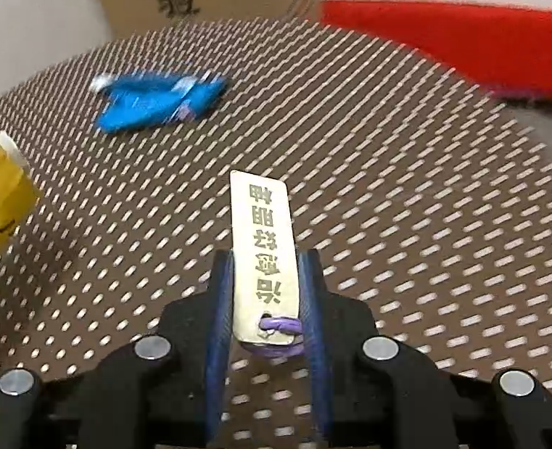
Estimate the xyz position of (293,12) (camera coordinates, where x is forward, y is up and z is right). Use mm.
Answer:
(891, 456, 40)

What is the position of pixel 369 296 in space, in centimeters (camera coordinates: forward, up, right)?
(20.0, -3.3, 4.2)

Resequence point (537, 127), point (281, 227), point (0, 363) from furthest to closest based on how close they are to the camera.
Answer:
point (537, 127), point (0, 363), point (281, 227)

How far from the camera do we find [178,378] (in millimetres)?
74

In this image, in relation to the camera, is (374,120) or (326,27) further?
(326,27)

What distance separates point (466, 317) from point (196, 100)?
21.6 cm

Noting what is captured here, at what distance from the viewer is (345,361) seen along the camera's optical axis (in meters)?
0.077

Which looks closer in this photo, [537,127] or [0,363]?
[0,363]

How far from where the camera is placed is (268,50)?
0.345 meters

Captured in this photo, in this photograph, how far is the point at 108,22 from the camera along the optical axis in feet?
3.175

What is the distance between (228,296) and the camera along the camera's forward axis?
98mm

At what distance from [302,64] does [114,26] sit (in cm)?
83.7

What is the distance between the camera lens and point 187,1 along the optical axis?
0.851 meters

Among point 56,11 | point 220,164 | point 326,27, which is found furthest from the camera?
point 56,11

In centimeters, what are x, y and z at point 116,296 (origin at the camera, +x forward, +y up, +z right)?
(22.3, -4.0, -8.3)

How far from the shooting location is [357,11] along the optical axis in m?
1.106

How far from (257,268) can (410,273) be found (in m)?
0.108

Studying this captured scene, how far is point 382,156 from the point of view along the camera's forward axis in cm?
25.1

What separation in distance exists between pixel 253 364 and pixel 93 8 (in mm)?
1017

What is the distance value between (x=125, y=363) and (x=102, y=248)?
18.7 centimetres

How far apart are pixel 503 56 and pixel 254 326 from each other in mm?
1251

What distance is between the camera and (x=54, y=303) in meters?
0.224

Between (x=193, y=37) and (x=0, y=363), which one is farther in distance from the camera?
(x=193, y=37)
